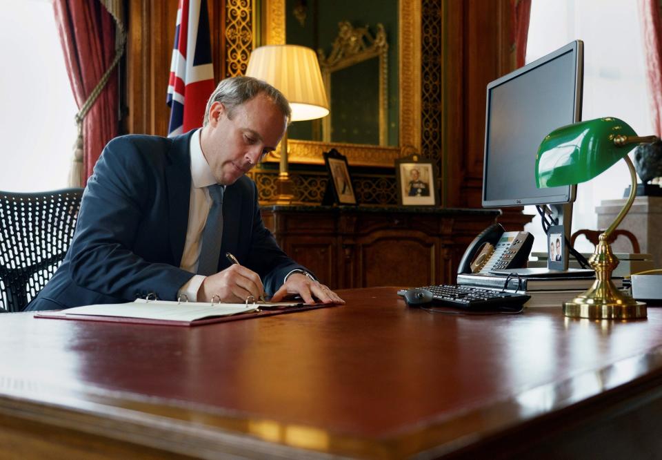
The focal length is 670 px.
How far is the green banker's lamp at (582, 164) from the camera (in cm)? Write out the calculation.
Edges: (601, 117), (591, 320)
Physical size across the view ≈ 39.7 cm
Apparent size = √((601 − 591)² + (320 − 117)²) = 203 px
Depth = focal length × physical size / apparent size = 670 × 39.7 / 203 = 131.0 cm
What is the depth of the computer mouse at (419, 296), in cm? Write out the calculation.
Edges: (403, 298), (433, 295)
Physical size across the view ≈ 6.5 cm
Apparent size = √((433 − 403)² + (298 − 295)²) = 30 px
Depth = focal length × physical size / apparent size = 670 × 6.5 / 30 = 145.2 cm
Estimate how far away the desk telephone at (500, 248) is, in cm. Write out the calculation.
Edges: (463, 253), (531, 250)
Physical size across the view ≈ 19.3 cm
Apparent size = √((531 − 463)² + (253 − 250)²) = 68 px
Depth = focal length × physical size / apparent size = 670 × 19.3 / 68 = 190.2 cm
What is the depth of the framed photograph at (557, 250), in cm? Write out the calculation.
Edges: (558, 225), (558, 270)
Physical size across the view ≈ 11.5 cm
Apparent size = 270 − 225 = 45 px
Depth = focal length × physical size / apparent size = 670 × 11.5 / 45 = 171.2 cm
